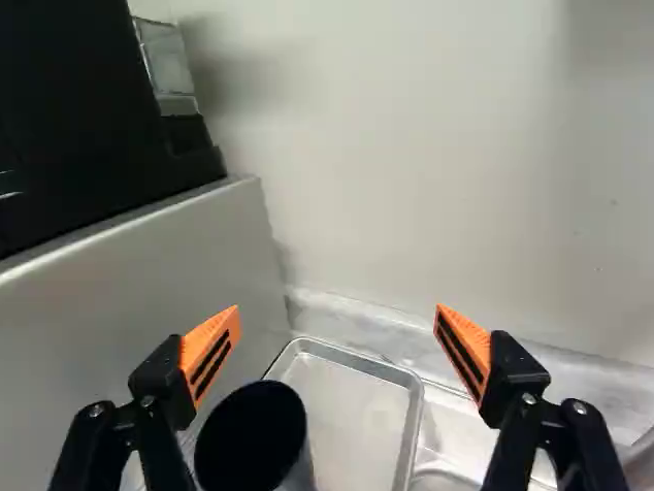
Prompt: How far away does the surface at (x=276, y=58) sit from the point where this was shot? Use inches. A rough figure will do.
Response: 12 inches

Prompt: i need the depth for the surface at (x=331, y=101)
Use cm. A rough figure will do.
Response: 31 centimetres

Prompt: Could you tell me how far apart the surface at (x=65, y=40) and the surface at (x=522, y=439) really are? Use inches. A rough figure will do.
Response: 14 inches

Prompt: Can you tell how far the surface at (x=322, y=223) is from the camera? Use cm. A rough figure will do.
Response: 39 centimetres

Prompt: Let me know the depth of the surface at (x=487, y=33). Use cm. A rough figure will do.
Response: 22 centimetres

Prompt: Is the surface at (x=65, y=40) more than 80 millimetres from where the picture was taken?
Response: yes

